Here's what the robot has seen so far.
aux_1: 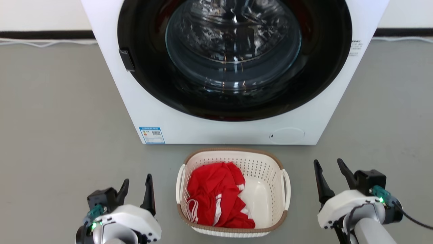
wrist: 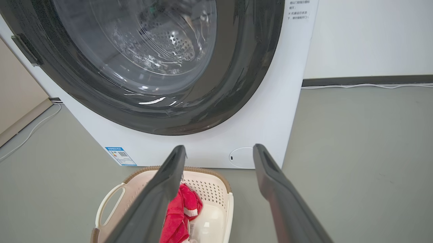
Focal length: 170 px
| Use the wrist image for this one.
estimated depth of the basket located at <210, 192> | 481 millimeters |
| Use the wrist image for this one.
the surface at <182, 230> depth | 417 millimeters |
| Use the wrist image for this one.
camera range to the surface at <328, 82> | 840 millimeters |
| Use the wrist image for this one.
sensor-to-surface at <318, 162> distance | 579 millimeters |
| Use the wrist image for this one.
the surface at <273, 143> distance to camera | 461 millimeters |
